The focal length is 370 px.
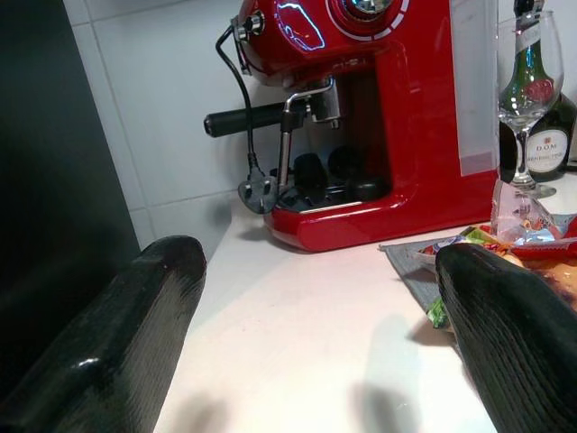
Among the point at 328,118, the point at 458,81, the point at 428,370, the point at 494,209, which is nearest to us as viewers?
the point at 428,370

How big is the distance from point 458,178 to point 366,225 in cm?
10.3

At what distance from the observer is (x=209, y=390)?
7.93 inches

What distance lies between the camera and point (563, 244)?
18.2 cm

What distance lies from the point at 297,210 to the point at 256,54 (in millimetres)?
166

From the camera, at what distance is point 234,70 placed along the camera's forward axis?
1.364 ft

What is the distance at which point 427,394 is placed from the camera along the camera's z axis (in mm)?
171

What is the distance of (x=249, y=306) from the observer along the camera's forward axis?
0.955 feet

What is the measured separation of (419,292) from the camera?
25.9 cm

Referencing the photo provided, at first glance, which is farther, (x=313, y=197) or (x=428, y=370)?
(x=313, y=197)

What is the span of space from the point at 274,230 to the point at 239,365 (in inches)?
8.45

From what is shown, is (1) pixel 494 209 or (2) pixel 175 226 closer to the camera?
(1) pixel 494 209

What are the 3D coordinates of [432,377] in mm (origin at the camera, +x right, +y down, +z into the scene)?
(70, 79, 181)

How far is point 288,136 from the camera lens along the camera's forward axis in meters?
0.373

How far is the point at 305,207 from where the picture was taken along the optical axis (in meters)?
0.412

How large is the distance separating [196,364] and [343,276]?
144 millimetres

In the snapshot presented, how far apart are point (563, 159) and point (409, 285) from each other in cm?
34.6

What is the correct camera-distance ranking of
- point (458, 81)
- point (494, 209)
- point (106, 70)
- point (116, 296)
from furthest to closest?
1. point (106, 70)
2. point (458, 81)
3. point (494, 209)
4. point (116, 296)

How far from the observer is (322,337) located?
231 millimetres

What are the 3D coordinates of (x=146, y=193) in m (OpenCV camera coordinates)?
(-0.239, -0.041, 0.609)

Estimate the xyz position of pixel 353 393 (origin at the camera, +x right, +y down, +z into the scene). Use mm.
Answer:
(31, 87, 181)

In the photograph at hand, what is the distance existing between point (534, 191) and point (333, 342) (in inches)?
13.60

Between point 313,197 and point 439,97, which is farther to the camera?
point 313,197
